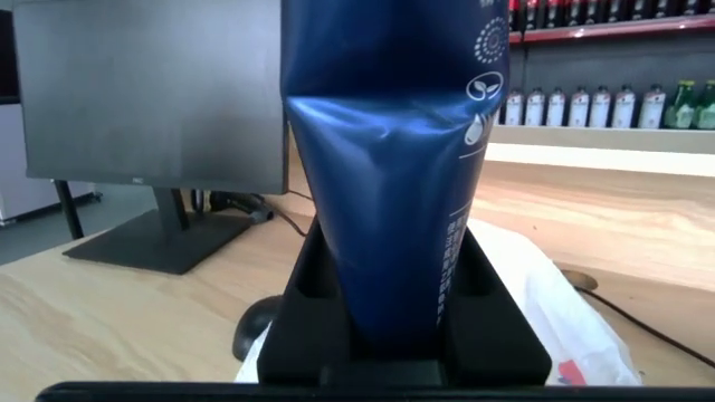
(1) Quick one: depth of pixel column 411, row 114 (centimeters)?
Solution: About 5.2 cm from the camera.
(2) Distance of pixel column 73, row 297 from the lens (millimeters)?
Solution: Roughly 467 mm.
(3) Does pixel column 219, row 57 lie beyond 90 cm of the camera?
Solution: No
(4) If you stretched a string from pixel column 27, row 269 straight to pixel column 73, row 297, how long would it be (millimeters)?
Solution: Best guess: 147 mm.
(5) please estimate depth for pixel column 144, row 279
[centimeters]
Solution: About 49.8 cm.
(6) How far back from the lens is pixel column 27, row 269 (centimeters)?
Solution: It's 54.0 cm away.
